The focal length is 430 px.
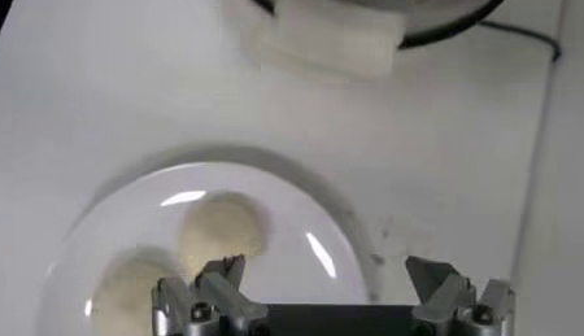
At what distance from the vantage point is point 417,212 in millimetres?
456

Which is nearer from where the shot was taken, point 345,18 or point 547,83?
point 345,18

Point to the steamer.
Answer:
[406, 3]

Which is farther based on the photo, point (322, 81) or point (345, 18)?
point (322, 81)

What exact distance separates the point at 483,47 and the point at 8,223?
54.1cm

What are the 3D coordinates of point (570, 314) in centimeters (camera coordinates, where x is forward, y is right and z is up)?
(45.5, 30.7, -16.1)

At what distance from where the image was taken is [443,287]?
0.565 feet

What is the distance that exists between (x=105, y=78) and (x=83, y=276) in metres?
0.201

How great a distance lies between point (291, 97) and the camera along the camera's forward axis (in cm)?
46.0

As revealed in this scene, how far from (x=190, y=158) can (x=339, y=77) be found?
0.602 feet

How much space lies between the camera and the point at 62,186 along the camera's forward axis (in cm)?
43.3

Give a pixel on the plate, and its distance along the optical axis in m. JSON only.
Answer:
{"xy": [316, 216], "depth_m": 0.430}

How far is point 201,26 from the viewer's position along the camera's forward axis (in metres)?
0.463

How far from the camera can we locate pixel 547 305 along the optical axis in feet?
1.490

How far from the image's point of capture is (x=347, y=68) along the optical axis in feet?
0.914

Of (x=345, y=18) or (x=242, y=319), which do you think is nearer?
(x=242, y=319)

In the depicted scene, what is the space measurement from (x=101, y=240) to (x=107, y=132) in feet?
0.361

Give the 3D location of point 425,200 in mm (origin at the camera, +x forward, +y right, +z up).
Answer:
(458, 145, -35)

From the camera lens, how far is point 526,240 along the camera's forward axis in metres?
0.461
